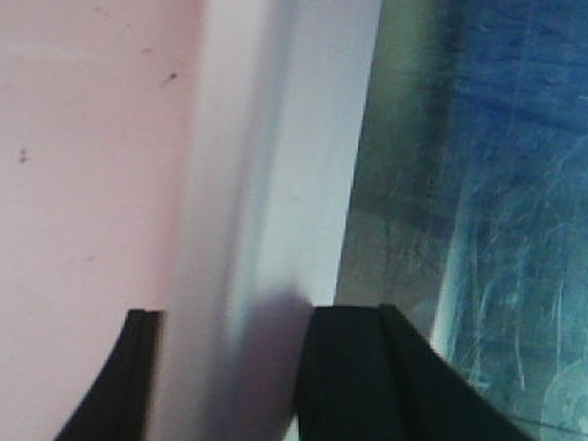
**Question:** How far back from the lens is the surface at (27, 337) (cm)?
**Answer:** 21.0cm

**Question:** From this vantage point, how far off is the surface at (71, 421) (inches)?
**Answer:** 3.3in

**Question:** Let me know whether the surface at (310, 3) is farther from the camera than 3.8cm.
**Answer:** yes

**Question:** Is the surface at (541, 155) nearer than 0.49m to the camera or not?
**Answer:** yes

